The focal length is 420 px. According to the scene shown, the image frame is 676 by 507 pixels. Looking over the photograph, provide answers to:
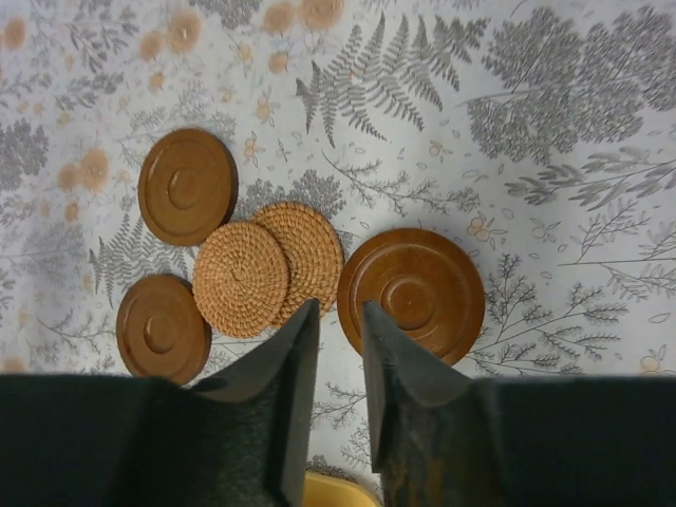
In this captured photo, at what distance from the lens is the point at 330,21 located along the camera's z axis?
33.9 cm

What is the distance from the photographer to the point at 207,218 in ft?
1.22

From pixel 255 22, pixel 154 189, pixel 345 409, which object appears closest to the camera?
pixel 345 409

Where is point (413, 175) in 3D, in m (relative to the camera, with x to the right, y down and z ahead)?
(0.054, -0.062, 0.312)

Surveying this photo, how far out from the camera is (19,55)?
0.48 meters

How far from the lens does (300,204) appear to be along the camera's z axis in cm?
34.2

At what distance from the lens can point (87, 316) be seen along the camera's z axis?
43.9 centimetres

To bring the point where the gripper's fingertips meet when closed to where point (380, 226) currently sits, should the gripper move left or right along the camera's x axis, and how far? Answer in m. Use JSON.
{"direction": "right", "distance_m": 0.031}

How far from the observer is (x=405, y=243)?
302 mm

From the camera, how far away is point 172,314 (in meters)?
0.38

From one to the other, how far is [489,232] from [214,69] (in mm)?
286

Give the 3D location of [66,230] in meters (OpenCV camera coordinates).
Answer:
(-0.304, -0.030, 0.452)

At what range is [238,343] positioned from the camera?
1.211 ft

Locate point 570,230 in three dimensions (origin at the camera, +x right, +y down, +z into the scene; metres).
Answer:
(0.153, -0.018, 0.274)

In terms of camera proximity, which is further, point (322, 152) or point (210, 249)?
point (210, 249)

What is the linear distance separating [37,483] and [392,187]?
304 mm

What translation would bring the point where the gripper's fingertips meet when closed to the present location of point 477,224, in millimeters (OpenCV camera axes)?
(98, -43, 146)

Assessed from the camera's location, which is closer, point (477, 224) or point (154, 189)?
point (477, 224)

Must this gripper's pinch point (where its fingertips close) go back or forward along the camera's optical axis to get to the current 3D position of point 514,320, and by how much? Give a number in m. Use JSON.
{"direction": "forward", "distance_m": 0.137}

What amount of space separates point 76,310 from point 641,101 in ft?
1.76

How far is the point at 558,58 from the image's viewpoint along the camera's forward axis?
10.91 inches

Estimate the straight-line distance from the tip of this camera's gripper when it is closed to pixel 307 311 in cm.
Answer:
2.4

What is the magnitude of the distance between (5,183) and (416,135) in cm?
49.4

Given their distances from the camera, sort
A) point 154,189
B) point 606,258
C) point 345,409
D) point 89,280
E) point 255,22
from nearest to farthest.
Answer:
1. point 606,258
2. point 345,409
3. point 255,22
4. point 154,189
5. point 89,280

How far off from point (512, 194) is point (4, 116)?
1.898ft

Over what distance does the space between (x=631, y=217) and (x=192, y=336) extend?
13.92 inches

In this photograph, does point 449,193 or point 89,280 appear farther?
point 89,280
